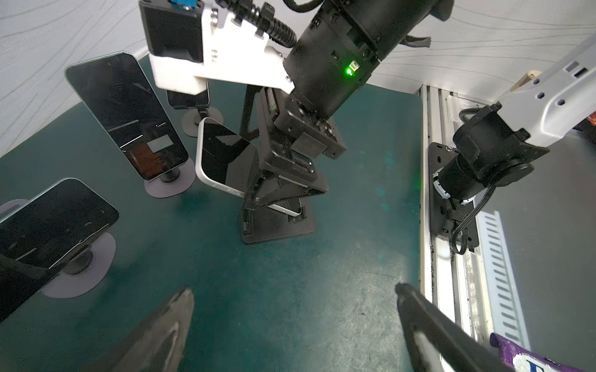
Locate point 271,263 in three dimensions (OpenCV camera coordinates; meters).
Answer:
(-0.034, 0.115, 0.303)

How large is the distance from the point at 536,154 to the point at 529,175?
241 mm

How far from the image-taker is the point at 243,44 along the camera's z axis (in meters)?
0.13

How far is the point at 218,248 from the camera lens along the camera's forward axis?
310 mm

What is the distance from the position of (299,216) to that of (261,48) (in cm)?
18.9

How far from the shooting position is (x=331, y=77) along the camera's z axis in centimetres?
14.6

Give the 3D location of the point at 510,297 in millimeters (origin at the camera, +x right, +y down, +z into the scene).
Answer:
(305, 158, 295)

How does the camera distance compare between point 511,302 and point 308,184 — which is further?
point 511,302

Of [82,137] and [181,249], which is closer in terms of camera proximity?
[181,249]

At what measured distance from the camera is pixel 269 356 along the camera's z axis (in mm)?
248

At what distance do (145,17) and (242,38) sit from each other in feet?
0.17

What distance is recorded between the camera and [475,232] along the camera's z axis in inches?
13.26

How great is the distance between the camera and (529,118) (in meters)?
0.24

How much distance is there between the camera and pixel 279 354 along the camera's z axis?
0.25m

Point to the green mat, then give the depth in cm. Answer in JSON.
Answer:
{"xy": [258, 306], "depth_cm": 27.5}

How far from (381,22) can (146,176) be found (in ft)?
1.08

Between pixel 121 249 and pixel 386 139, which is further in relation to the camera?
pixel 386 139

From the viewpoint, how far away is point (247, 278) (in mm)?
291
